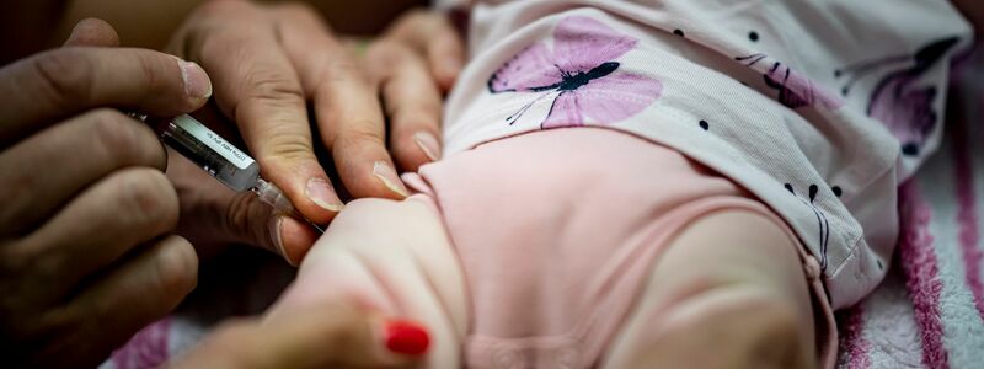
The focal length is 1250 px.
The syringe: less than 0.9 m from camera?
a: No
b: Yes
b
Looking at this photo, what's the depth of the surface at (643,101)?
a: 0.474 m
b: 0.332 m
a
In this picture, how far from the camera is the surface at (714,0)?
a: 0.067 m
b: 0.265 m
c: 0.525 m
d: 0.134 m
c
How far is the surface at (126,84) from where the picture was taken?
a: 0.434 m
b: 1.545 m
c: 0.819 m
a
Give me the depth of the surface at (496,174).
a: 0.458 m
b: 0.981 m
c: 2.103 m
a
